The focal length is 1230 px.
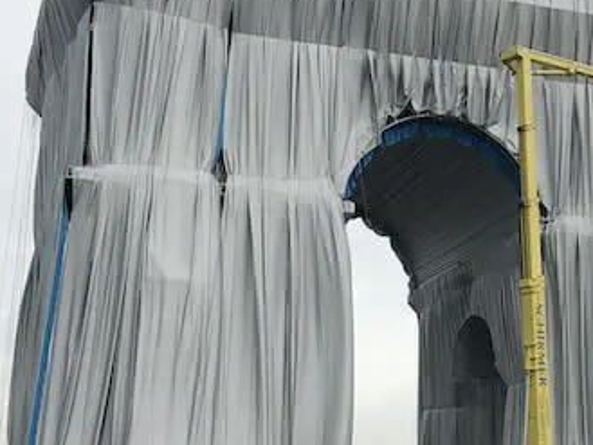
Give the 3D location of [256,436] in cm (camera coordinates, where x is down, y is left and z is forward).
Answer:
(433, 79, 2491)

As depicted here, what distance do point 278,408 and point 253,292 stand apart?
2.48 meters

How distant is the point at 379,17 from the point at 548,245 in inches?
264

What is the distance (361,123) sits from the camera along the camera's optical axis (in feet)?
92.7

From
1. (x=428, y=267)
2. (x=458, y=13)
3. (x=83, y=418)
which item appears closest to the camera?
(x=83, y=418)

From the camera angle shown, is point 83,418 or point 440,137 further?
point 440,137

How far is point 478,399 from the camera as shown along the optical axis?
114ft

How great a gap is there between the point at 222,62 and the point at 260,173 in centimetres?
265

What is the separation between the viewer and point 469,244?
33.8 m

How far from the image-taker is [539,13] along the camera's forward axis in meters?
29.1

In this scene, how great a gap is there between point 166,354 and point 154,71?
621 centimetres

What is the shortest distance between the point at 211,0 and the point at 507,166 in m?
8.28

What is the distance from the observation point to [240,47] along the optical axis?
27.5m

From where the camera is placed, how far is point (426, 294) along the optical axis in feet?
119

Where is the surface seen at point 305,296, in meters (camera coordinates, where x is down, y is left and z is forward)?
(1.59, -0.20, 26.39)

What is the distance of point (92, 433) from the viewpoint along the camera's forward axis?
948 inches

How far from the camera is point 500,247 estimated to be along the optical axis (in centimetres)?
3208

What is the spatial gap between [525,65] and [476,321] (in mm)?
8721

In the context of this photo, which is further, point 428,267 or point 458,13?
point 428,267

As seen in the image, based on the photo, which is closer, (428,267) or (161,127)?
(161,127)

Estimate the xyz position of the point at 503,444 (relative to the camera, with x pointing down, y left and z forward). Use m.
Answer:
(5.48, -5.12, 30.11)

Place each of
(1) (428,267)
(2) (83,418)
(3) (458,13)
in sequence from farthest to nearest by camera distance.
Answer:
(1) (428,267), (3) (458,13), (2) (83,418)

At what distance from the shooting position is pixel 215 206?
1028 inches
